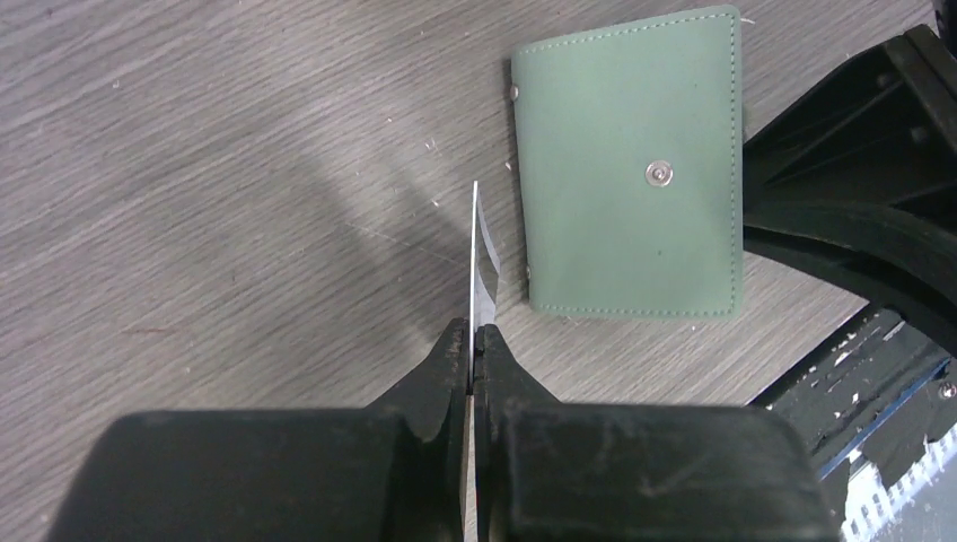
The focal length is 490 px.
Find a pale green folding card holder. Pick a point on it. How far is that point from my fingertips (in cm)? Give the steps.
Where the fingertips would meet: pixel (470, 332), depth: about 14.9 cm
Pale green folding card holder: pixel (626, 90), depth: about 16.9 cm
Forward = object depth - fingertip depth = 16.9 - 14.9 = 2.0 cm
Right of the fingertips: about 5.4 cm
Down from the fingertips: about -8.1 cm
Straight-line distance = sqrt(forward^2 + right^2 + down^2) = sqrt(2.0^2 + 5.4^2 + (-8.1)^2) = 9.9 cm
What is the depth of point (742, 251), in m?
0.16
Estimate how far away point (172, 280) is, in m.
0.17
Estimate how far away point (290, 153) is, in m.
0.17
